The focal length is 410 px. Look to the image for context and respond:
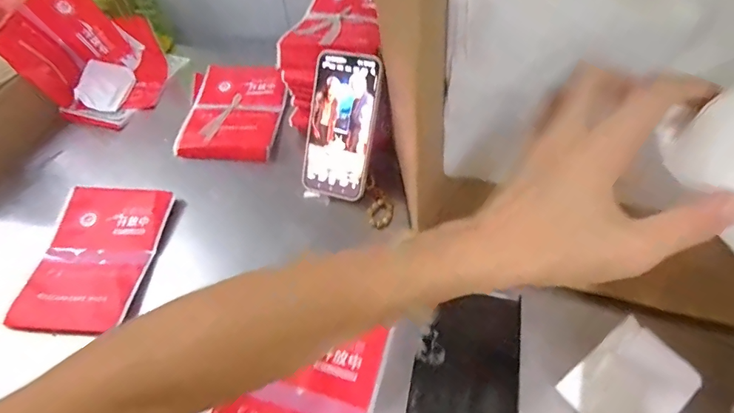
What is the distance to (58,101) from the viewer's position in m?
0.587

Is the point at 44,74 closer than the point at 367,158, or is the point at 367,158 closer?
the point at 367,158

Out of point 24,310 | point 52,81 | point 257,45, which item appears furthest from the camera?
point 257,45

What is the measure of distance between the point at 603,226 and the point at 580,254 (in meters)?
0.018

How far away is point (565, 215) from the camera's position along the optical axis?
21.6 centimetres

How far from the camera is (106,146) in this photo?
1.842ft

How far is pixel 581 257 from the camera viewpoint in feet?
0.707

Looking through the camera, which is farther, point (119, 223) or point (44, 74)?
point (44, 74)

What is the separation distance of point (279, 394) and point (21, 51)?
0.511m

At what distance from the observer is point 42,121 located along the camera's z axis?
1.873 ft

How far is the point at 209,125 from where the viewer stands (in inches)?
20.93

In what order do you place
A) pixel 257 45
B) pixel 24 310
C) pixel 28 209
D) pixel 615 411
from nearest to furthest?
pixel 615 411 → pixel 24 310 → pixel 28 209 → pixel 257 45

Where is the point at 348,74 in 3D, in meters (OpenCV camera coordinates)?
(-0.019, -0.140, 0.439)

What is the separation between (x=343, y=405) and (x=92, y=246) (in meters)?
0.321

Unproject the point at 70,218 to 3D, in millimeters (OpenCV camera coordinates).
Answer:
(-333, 14, 466)

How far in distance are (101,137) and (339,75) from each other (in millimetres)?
358

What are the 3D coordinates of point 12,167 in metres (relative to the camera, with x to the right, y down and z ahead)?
(-0.486, -0.053, 0.569)

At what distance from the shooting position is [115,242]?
0.449 meters

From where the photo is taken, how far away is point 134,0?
25.55 inches

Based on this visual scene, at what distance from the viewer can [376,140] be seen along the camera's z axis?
44.6cm

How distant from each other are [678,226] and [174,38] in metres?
0.708

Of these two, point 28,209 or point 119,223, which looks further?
point 28,209

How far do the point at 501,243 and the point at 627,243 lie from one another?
61mm
